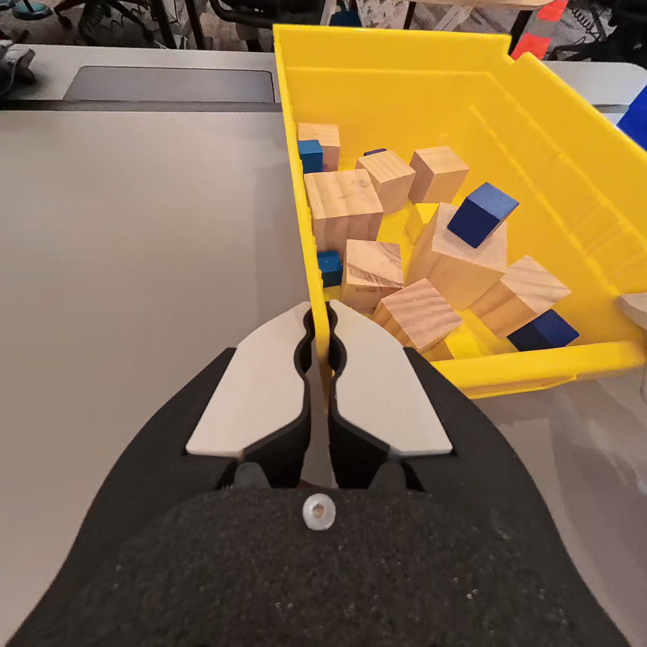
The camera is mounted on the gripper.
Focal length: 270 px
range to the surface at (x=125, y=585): 41 mm
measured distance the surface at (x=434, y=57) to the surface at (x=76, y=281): 361 mm
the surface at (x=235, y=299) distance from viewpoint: 215 mm
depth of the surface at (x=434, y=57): 245 mm
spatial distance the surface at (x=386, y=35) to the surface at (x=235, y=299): 255 mm
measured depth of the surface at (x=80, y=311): 200 mm
